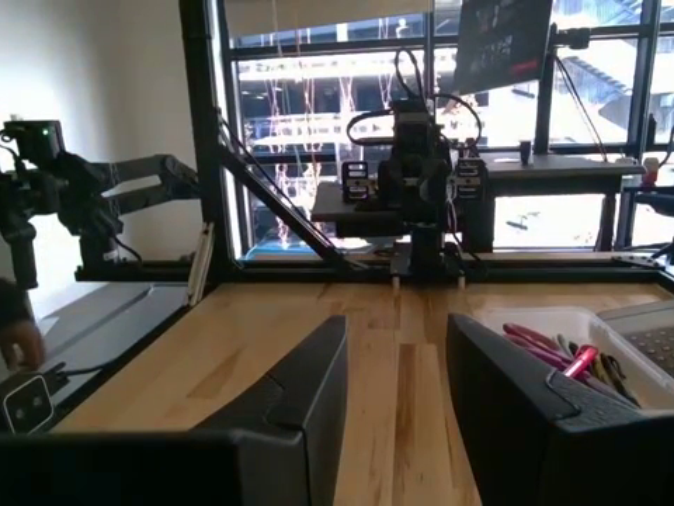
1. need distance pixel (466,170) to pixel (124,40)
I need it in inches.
roughly 98.8 in
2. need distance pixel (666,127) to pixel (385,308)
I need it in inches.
roughly 144.4 in
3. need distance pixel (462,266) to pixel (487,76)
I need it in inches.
roughly 27.6 in
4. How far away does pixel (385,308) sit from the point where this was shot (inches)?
roughly 26.2 in
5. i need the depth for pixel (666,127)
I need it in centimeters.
roughly 326.8 cm
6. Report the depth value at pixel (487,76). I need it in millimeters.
roughly 1212 mm
